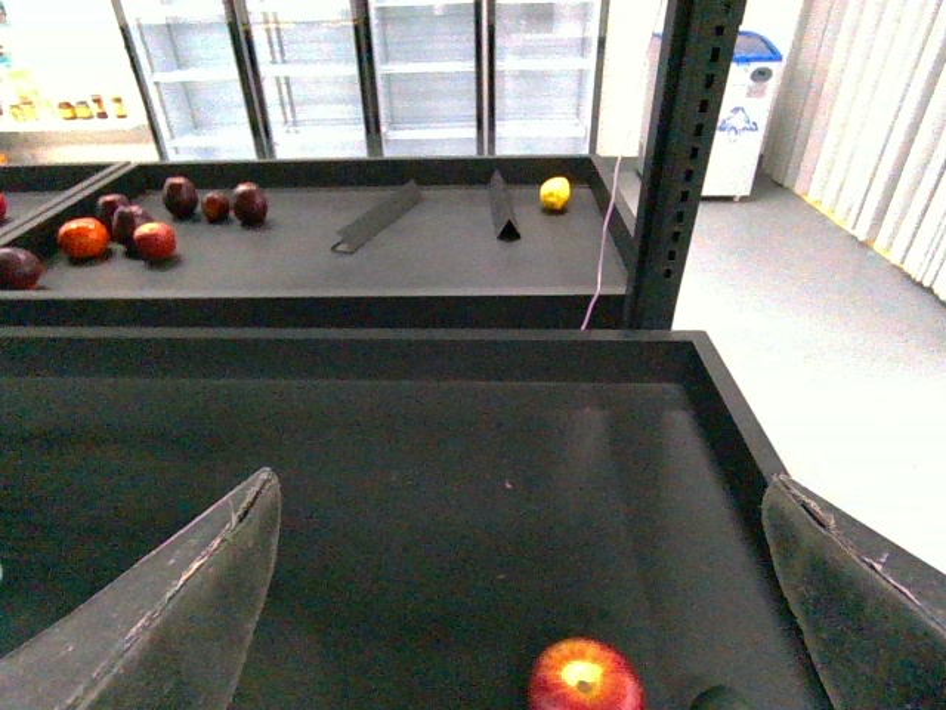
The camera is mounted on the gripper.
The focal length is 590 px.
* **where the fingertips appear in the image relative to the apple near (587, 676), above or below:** above
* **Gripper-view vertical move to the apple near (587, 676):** down
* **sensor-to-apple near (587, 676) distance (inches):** 16.1
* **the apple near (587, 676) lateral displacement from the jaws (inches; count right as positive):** 2.8
